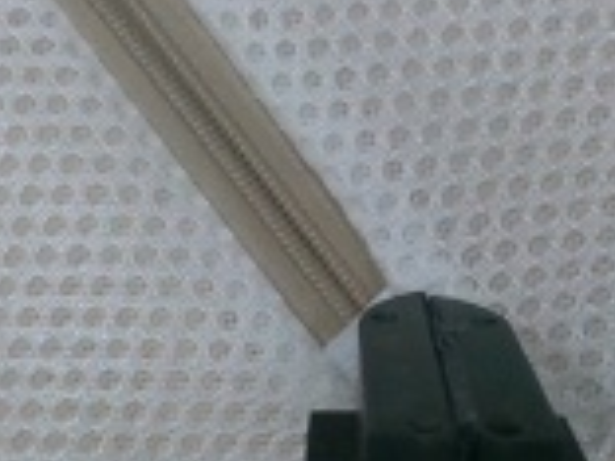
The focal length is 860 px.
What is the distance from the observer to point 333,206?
0.103 metres

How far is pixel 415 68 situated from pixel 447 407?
5.9 centimetres

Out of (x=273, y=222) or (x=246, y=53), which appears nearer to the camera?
(x=273, y=222)

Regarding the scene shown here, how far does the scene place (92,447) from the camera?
11.8cm

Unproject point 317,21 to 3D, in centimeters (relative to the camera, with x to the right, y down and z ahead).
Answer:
(0.2, -2.9, 12.4)

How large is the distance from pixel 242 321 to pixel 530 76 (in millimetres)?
51

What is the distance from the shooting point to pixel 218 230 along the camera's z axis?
11.2 cm

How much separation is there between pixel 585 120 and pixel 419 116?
22 mm

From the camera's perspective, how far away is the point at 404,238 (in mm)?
101

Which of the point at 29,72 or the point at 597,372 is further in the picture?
the point at 29,72

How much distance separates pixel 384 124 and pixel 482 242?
0.095ft

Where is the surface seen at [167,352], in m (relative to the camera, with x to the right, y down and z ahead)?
(-0.018, 0.016, 0.113)

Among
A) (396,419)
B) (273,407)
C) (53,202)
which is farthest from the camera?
(53,202)

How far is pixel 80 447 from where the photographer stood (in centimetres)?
11.8

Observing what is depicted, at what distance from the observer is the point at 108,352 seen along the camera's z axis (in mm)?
120

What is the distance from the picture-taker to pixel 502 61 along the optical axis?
0.388 feet

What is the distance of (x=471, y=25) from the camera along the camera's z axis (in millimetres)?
119

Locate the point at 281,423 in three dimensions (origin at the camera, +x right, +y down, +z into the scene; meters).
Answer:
(-0.003, 0.022, 0.098)

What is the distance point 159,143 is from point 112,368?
33mm

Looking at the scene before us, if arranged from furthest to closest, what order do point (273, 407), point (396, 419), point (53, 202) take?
point (53, 202) → point (273, 407) → point (396, 419)

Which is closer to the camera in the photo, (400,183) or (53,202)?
(400,183)

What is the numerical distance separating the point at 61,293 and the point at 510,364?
0.222ft

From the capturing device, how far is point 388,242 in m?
0.101
